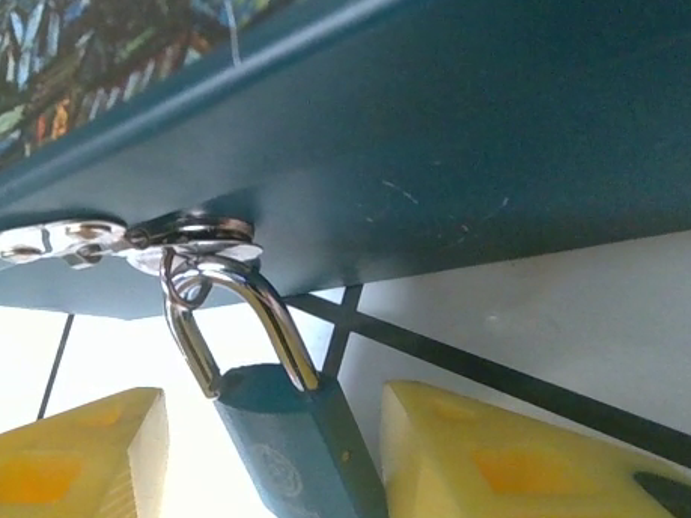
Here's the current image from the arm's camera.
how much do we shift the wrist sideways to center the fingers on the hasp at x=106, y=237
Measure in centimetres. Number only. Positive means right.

-2

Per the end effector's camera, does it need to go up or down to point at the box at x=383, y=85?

up

